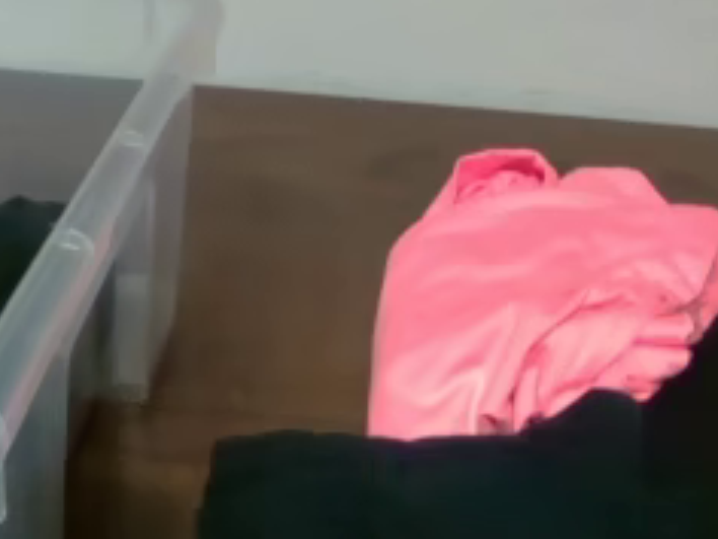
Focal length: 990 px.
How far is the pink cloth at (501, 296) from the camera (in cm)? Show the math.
Actual span ~ 12.1 cm
Endpoints: (385, 288), (715, 313)
Apparent span = sqrt((715 - 385)**2 + (313 - 288)**2) = 331 px
Distance from the camera = focal length * actual span / apparent span = 990 * 12.1 / 331 = 36.2 cm
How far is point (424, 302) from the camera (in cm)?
36.7
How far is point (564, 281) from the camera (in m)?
0.351
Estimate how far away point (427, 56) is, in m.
0.612
